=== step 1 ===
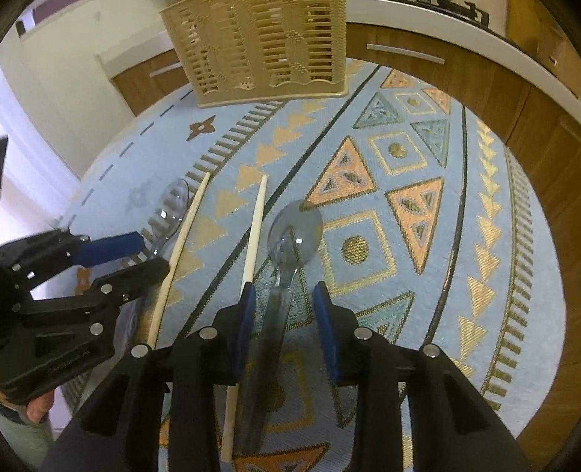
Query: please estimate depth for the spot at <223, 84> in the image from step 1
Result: Looking through the camera, the spot at <223, 84> in the image from step 1 is about 213 millimetres away.
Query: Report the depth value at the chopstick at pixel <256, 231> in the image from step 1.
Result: The distance from the camera to the chopstick at pixel <256, 231> in the image from step 1 is 151 millimetres.
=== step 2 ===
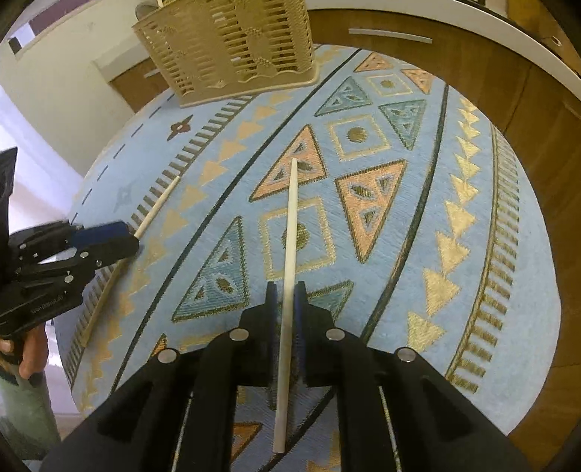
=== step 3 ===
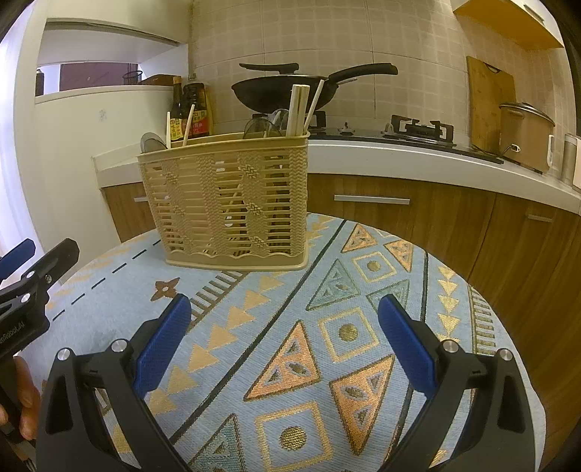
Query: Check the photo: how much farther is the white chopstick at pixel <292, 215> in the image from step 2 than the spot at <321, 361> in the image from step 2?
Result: The distance from the camera to the white chopstick at pixel <292, 215> in the image from step 2 minus the distance to the spot at <321, 361> in the image from step 2 comes out to 82 millimetres.
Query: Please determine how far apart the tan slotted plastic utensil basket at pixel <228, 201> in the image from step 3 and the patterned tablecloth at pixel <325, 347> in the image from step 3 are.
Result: Measured point to point, the tan slotted plastic utensil basket at pixel <228, 201> in the image from step 3 and the patterned tablecloth at pixel <325, 347> in the image from step 3 are 163 millimetres apart.
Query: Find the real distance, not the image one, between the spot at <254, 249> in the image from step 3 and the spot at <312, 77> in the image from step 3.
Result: From the spot at <254, 249> in the image from step 3 to the spot at <312, 77> in the image from step 3 it is 471 millimetres.
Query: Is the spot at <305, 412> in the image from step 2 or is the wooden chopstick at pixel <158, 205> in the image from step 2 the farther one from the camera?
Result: Of the two, the spot at <305, 412> in the image from step 2 and the wooden chopstick at pixel <158, 205> in the image from step 2, the farther is the wooden chopstick at pixel <158, 205> in the image from step 2.
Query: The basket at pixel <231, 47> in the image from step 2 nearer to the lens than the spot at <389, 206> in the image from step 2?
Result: no
